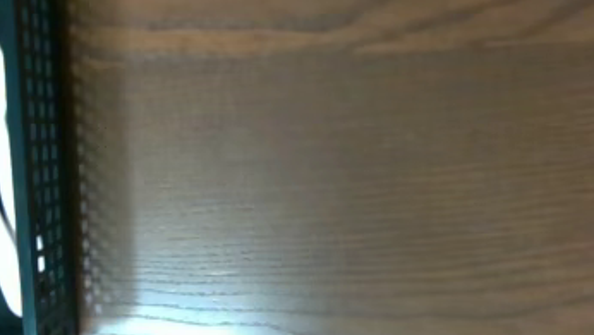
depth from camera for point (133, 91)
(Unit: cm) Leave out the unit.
34.2
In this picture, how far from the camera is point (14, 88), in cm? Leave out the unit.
26.3
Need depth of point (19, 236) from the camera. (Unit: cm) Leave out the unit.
26.2
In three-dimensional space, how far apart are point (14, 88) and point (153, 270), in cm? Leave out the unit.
14.3
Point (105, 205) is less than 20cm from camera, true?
no
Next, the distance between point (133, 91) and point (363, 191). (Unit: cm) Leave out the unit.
15.5
